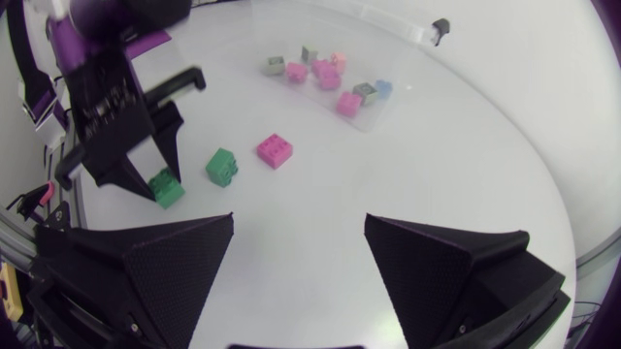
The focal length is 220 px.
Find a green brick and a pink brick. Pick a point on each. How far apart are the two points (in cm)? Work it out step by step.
Green brick: pixel (167, 189), depth ≈ 19.7 cm
Pink brick: pixel (275, 150), depth ≈ 25.8 cm
Offset across the image ≈ 11.5 cm
Depth offset = 25.8 − 19.7 = 6.1 cm
Distance = √(offset across the image² + depth offset²) = √(11.5² + 6.1²) = 13.0 cm
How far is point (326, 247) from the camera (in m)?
0.22
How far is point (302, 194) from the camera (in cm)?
25.2
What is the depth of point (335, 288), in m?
0.19
